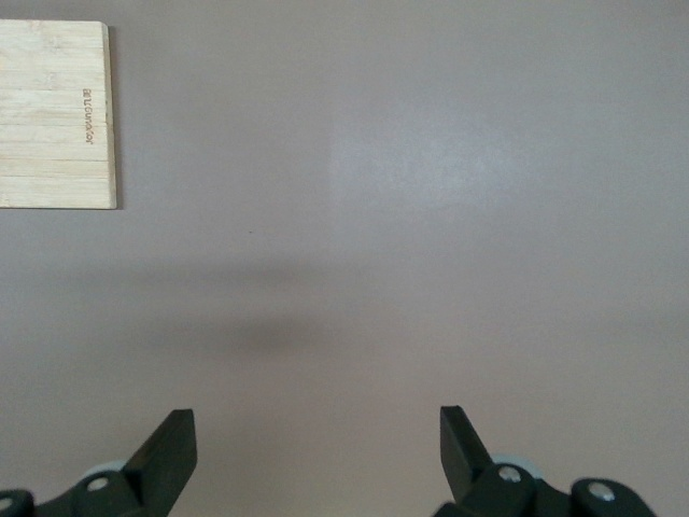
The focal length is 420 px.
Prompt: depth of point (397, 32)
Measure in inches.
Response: About 21.3 in from the camera.

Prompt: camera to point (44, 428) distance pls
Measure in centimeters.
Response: It's about 61.4 cm away.

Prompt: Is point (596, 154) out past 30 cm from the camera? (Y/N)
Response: Y

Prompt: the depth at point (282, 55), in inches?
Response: I'd say 21.5 in.

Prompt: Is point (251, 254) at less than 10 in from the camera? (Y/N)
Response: N

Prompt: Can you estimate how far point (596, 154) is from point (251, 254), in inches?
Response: Close to 19.2 in.

